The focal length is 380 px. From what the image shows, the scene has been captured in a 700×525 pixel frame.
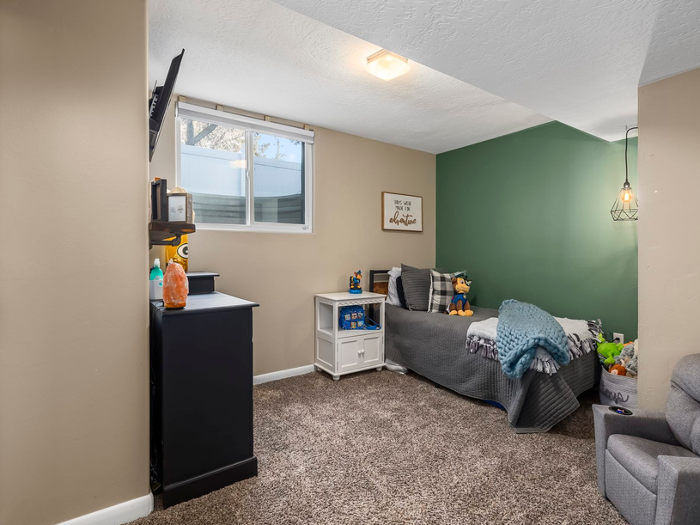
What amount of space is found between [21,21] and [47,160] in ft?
1.70

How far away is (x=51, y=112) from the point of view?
5.25 ft

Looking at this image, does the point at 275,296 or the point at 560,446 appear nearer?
the point at 560,446

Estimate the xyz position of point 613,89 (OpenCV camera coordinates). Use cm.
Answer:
(155, -101, 210)

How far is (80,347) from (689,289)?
2.83 meters

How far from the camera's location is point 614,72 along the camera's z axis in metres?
1.90

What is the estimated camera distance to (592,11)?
144 centimetres

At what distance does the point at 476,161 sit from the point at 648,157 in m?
2.41

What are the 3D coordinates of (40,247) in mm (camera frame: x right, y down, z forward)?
(-1199, -59, 1598)

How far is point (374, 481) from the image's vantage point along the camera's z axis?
2001 millimetres

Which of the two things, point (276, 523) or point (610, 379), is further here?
point (610, 379)

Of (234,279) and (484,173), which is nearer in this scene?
(234,279)

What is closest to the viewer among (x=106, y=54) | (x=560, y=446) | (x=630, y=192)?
(x=106, y=54)

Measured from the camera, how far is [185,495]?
1.90 meters

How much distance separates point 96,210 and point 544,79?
91.6 inches

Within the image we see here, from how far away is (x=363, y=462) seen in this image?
218 centimetres

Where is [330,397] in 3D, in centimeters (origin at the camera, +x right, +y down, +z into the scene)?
(-15, 110, 317)

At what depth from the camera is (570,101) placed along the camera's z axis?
2.32m

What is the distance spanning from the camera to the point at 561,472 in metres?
2.02

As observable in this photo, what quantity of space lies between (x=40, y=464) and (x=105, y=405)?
10.7 inches

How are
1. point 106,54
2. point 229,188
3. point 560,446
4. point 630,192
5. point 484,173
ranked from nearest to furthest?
point 106,54
point 560,446
point 630,192
point 229,188
point 484,173

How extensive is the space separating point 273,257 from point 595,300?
2953mm

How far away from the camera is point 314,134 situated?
3.80m
